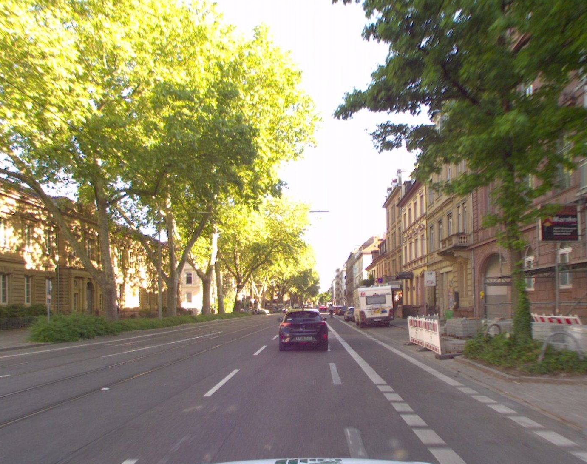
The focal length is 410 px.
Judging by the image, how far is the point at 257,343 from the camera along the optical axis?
54.7 ft

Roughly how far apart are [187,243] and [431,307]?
82.3ft

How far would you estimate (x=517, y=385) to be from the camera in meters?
7.28

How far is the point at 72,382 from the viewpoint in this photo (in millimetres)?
8292

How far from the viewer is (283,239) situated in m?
56.9

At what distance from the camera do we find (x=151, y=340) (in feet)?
62.9

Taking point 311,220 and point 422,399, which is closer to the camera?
point 422,399

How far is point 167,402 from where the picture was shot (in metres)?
6.37

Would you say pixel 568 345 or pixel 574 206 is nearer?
pixel 568 345

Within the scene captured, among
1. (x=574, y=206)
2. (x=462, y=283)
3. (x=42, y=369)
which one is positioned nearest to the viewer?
(x=42, y=369)

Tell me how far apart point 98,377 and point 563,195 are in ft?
54.2

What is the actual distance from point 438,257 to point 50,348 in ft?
84.3

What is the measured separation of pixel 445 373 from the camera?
350 inches

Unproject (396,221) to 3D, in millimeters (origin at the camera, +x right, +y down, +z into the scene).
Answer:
(12370, -1026, 49936)

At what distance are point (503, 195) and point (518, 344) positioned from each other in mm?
3322

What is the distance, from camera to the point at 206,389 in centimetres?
728

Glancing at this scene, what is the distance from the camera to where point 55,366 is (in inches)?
434

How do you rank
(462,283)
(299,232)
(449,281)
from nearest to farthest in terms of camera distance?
(462,283), (449,281), (299,232)

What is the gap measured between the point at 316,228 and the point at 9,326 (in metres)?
40.4

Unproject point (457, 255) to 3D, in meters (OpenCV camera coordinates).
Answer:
(9.76, 1.43, 24.33)

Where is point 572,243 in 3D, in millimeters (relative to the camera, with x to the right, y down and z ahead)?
(10009, 449, 14634)

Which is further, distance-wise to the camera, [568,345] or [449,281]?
[449,281]

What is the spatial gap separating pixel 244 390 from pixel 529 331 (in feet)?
28.5
